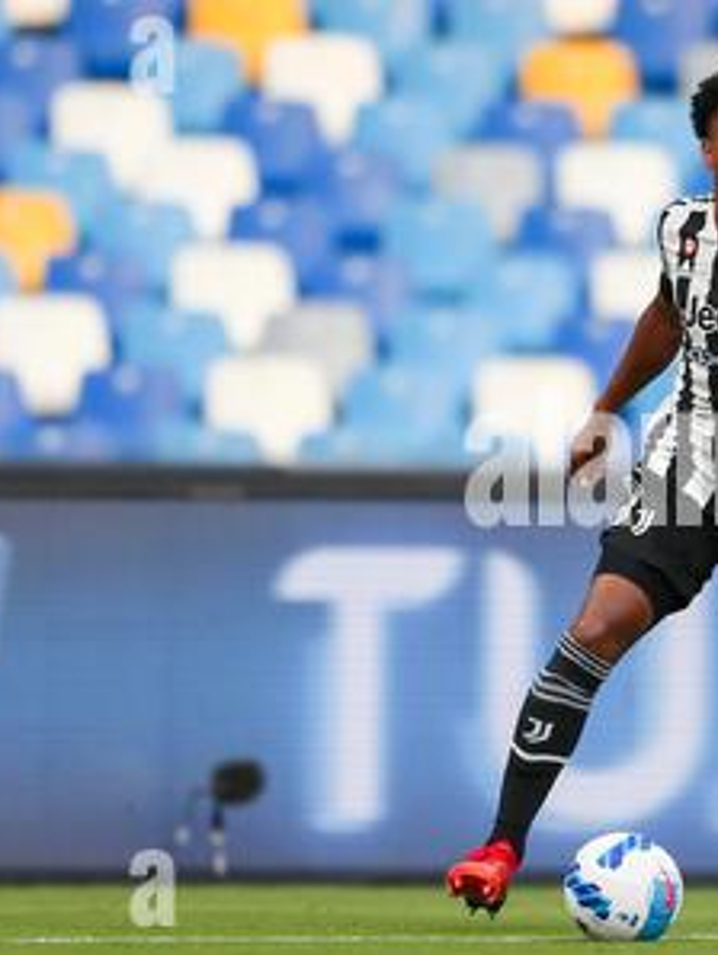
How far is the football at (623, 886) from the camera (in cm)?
879.7
